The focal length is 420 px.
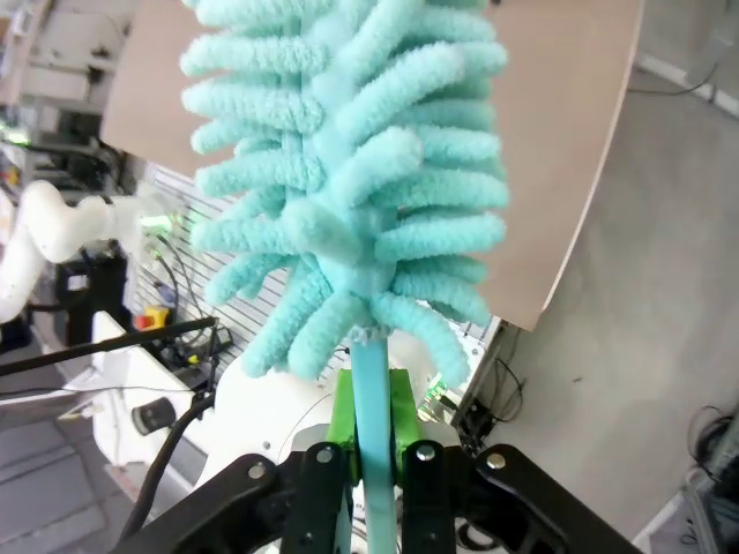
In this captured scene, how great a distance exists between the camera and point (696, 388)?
1.095 meters

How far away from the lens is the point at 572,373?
1.308 meters

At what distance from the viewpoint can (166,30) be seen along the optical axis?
0.813 metres

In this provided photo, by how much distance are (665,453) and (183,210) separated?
179.1 centimetres

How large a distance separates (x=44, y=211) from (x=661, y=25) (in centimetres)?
193.6

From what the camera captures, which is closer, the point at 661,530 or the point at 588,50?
the point at 588,50

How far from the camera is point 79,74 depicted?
2316 millimetres

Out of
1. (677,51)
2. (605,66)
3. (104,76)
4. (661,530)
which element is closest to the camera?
(605,66)

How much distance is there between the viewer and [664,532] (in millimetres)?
1154

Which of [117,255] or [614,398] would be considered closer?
[614,398]

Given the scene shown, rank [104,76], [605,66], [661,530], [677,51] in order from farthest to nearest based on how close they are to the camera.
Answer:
[104,76], [661,530], [677,51], [605,66]

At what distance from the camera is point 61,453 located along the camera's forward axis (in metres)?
2.455

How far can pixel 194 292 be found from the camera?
1036mm

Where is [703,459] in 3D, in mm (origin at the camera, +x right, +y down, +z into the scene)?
(1203, 620, 1040)

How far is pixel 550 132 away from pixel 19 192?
2570 millimetres

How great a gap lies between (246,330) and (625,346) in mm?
1194

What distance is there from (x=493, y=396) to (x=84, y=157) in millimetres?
2595

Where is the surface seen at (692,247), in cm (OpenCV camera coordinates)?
(106.6, -13.0, 106.8)

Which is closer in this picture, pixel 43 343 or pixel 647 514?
pixel 647 514

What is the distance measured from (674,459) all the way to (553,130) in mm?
1391

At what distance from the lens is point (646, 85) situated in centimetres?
105.9

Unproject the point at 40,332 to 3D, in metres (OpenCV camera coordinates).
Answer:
(-2.411, 0.339, 2.377)

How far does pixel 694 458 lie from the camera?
1103 millimetres
